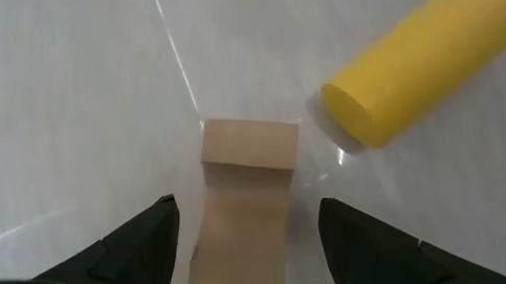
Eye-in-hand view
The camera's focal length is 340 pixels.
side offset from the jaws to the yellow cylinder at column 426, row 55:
right: 5.3 cm
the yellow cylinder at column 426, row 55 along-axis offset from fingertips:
1.0 cm
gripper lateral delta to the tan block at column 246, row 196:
left: 0.1 cm
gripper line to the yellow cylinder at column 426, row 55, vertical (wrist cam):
up: 4.8 cm
